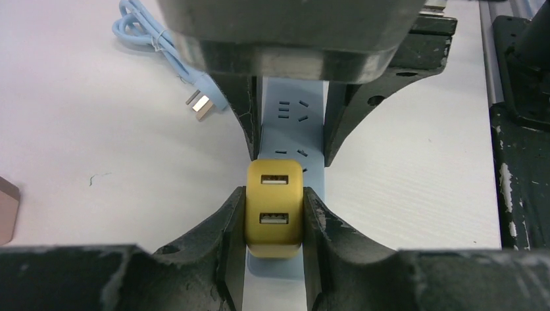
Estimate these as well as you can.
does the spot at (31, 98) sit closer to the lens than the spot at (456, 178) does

No.

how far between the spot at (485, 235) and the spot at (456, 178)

4.8 cm.

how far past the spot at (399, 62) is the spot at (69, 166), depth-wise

13.7 cm.

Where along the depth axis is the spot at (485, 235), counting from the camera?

19.8 cm.

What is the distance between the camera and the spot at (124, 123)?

27.0 cm.

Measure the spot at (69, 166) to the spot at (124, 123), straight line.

5.8 cm.

